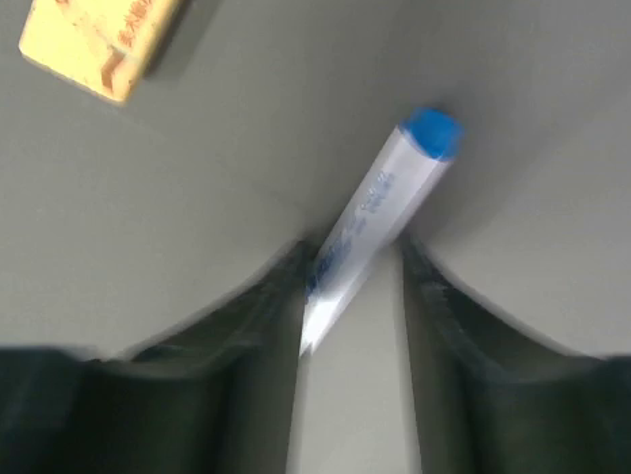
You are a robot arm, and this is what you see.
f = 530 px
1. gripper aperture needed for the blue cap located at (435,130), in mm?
~14 mm
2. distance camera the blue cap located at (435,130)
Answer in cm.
~13 cm
